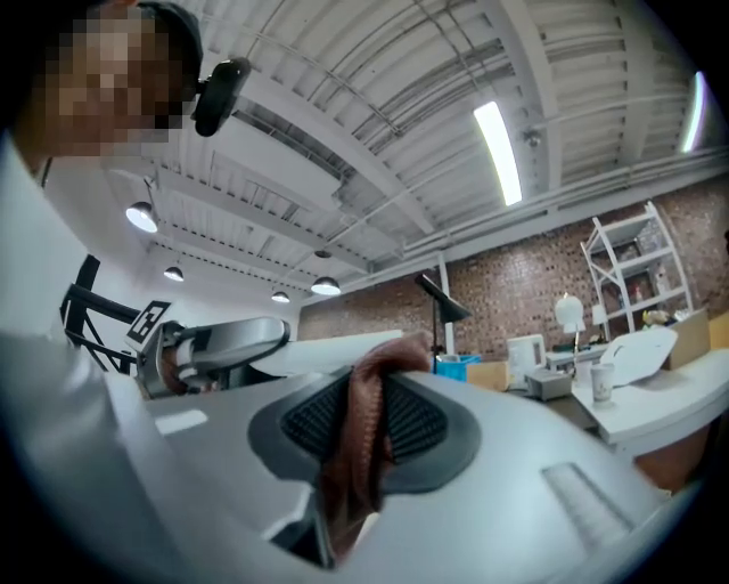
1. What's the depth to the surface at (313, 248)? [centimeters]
322.7 cm
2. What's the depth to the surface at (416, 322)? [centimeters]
293.7 cm
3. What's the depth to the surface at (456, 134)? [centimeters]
136.2 cm
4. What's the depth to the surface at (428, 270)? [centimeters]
303.1 cm
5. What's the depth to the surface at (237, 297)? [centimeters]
488.2 cm
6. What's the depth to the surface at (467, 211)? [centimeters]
241.9 cm
